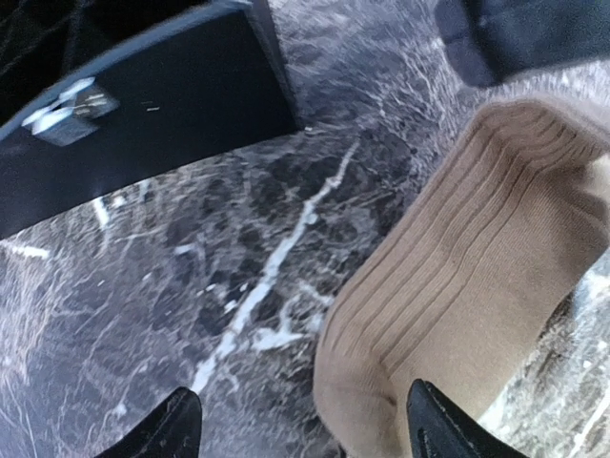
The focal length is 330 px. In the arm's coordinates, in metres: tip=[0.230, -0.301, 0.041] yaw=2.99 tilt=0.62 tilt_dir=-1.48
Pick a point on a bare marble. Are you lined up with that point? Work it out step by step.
Bare marble: at (197, 277)
Going straight down, the gripper lands at: (315, 379)
Gap right in the picture ≈ -0.052 m
Gap up in the picture ≈ 0.041 m
Picture right, in the arm's axes = (cos(yaw), sin(yaw)) = (cos(2.99), sin(2.99)) = (-0.989, 0.151)
Picture up, in the arm's axes = (-sin(yaw), cos(yaw)) = (-0.151, -0.989)
Move = gap right * picture right + gap up * picture up = -0.052 * (-0.989, 0.151) + 0.041 * (-0.151, -0.989) = (0.045, -0.048) m
Target = tip + move = (0.230, -0.301) + (0.045, -0.048) = (0.275, -0.349) m
Length of the move = sqrt(0.045^2 + (-0.048)^2) = 0.066 m
Lined up (within 0.02 m)? 0.066 >= 0.02, so no
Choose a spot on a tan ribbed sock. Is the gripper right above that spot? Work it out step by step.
Tan ribbed sock: at (452, 301)
Going straight down, the gripper lands at: (315, 379)
Gap right in the picture ≈ 0.052 m
Gap up in the picture ≈ 0.028 m
Picture right, in the arm's axes = (cos(yaw), sin(yaw)) = (cos(2.99), sin(2.99)) = (-0.989, 0.151)
Picture up, in the arm's axes = (-sin(yaw), cos(yaw)) = (-0.151, -0.989)
Move = gap right * picture right + gap up * picture up = 0.052 * (-0.989, 0.151) + 0.028 * (-0.151, -0.989) = (-0.056, -0.020) m
Target = tip + move = (0.230, -0.301) + (-0.056, -0.020) = (0.174, -0.321) m
Length of the move = sqrt((-0.056)^2 + (-0.020)^2) = 0.059 m
Lined up (within 0.02 m)? 0.059 >= 0.02, so no
